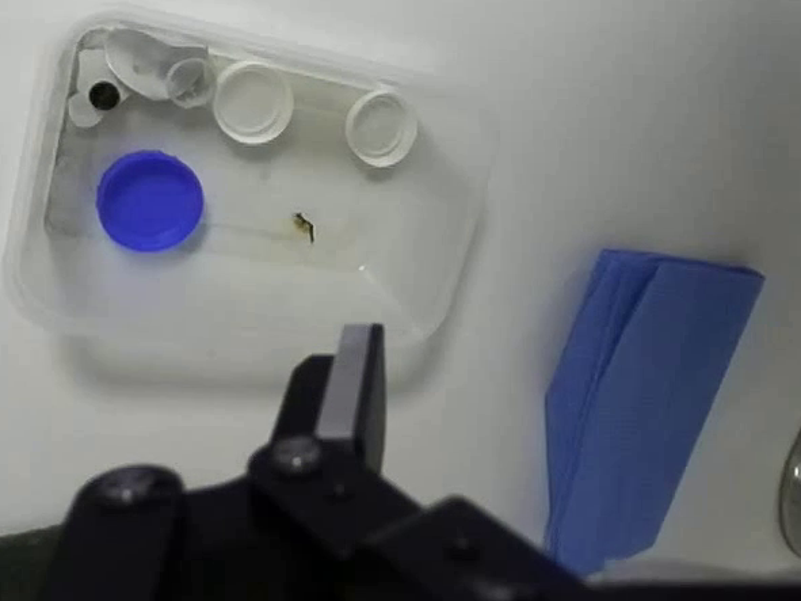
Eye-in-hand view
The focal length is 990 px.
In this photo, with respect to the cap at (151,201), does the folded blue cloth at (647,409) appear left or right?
Right.
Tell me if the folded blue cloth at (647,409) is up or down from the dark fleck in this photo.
Down.
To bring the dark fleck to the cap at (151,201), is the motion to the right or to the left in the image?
Left.
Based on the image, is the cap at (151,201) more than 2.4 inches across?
No.
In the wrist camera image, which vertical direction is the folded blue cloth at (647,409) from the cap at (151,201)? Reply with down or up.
Down.
